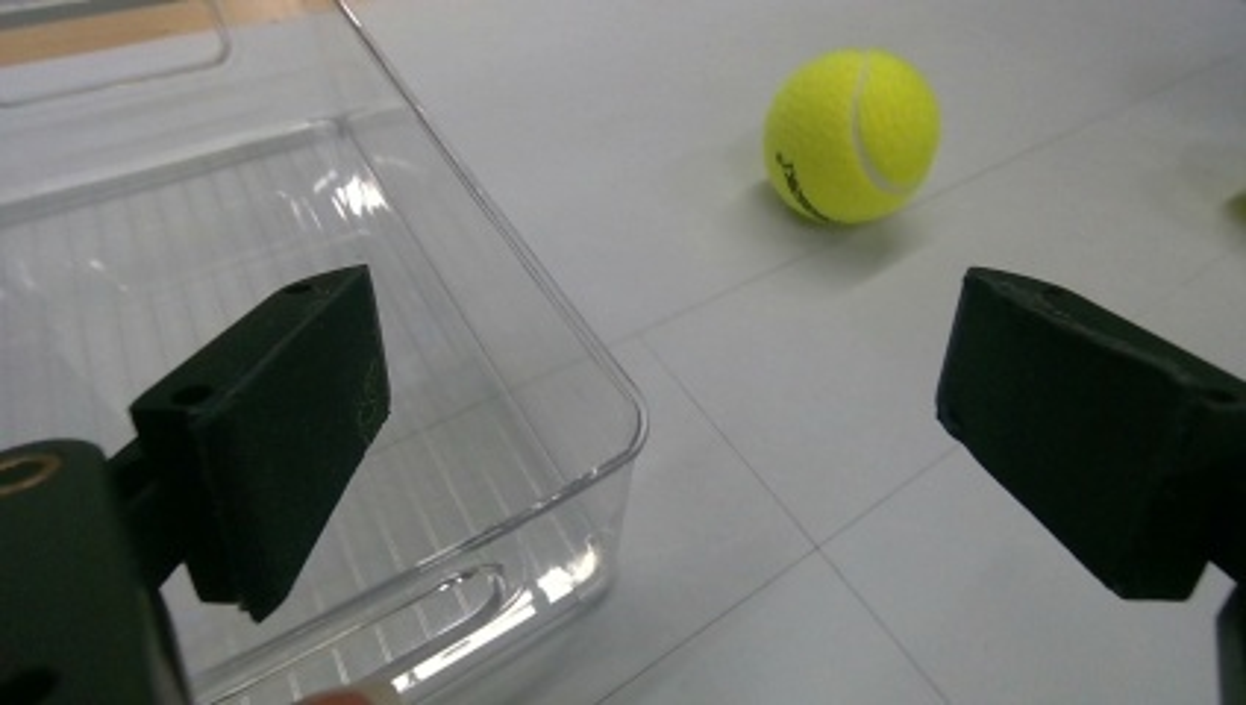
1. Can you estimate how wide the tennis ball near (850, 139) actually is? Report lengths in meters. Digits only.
0.063
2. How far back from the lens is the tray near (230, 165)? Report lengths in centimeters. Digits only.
26.8
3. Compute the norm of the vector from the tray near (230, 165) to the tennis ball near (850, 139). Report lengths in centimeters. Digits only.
25.1
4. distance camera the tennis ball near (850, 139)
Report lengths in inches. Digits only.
8.9
